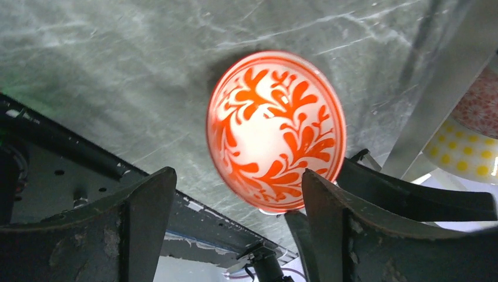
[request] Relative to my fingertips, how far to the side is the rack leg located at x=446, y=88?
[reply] 17.6cm to the right or so.
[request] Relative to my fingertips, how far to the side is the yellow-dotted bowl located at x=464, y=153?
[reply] 23.1cm to the right or so.
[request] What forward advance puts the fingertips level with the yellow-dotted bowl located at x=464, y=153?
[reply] 7.9cm ahead.
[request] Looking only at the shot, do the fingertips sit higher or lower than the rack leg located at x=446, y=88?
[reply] The fingertips are lower in the shot.
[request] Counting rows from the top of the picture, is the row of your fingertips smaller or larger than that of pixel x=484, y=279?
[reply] The row number is smaller for the fingertips.
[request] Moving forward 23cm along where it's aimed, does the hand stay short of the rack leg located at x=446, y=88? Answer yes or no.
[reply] no
